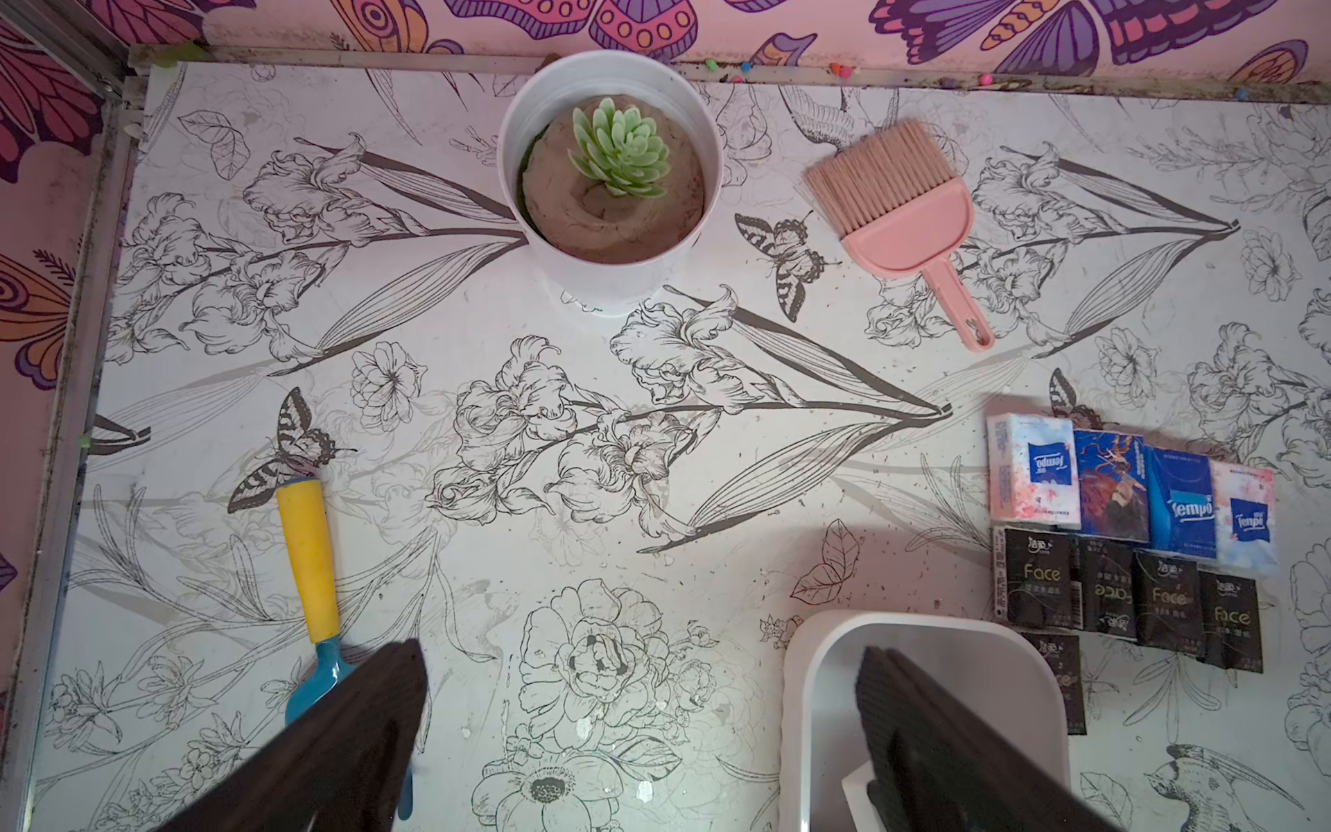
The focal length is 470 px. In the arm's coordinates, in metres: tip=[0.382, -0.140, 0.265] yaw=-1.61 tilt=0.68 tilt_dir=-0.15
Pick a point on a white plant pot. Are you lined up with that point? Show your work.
White plant pot: pixel (611, 287)
Going straight down, the gripper lands at: (619, 556)
Gap right in the picture ≈ -0.008 m
Gap up in the picture ≈ 0.159 m
Picture right, in the arm's axes = (cos(yaw), sin(yaw)) = (cos(-1.61), sin(-1.61)) = (-0.039, -0.999)
Picture up, in the arm's axes = (-sin(yaw), cos(yaw)) = (0.999, -0.039)
Move = gap right * picture right + gap up * picture up = -0.008 * (-0.039, -0.999) + 0.159 * (0.999, -0.039) = (0.159, 0.002) m
New position = tip + move = (0.382, -0.140) + (0.159, 0.002) = (0.541, -0.138) m
Distance to move = sqrt(0.159^2 + 0.002^2) = 0.159 m
Lined up (within 0.02 m)? 0.159 >= 0.02, so no
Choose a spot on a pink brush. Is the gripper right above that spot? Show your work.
Pink brush: pixel (900, 215)
Going straight down, the gripper lands at: (619, 556)
Gap right in the picture ≈ 0.234 m
Gap up in the picture ≈ 0.256 m
Picture right, in the arm's axes = (cos(yaw), sin(yaw)) = (cos(-1.61), sin(-1.61)) = (-0.039, -0.999)
Picture up, in the arm's axes = (-sin(yaw), cos(yaw)) = (0.999, -0.039)
Move = gap right * picture right + gap up * picture up = 0.234 * (-0.039, -0.999) + 0.256 * (0.999, -0.039) = (0.247, -0.244) m
New position = tip + move = (0.382, -0.140) + (0.247, -0.244) = (0.629, -0.384) m
Distance to move = sqrt(0.247^2 + (-0.244)^2) = 0.347 m
Lined up (within 0.02 m)? 0.347 >= 0.02, so no
